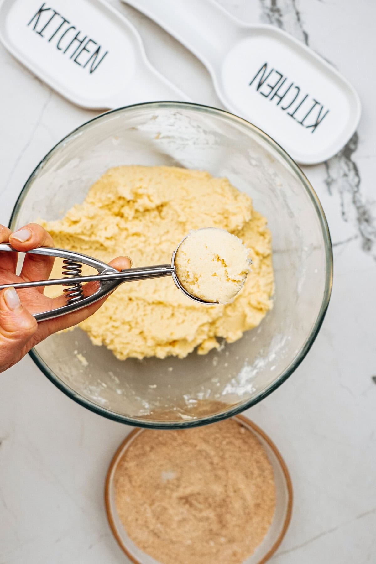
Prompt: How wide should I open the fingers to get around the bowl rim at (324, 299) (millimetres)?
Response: 220 mm or so.

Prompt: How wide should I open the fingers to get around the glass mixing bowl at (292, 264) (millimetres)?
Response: 232 mm or so.

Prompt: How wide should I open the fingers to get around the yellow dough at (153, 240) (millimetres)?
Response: 150 mm or so.

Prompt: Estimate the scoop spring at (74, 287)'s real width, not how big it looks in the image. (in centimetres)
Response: My estimate is 1.0 cm.

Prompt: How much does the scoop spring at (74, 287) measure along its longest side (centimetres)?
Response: Probably 2.6 cm.

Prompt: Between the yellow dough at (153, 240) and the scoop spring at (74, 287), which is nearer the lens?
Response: Looks like the scoop spring.

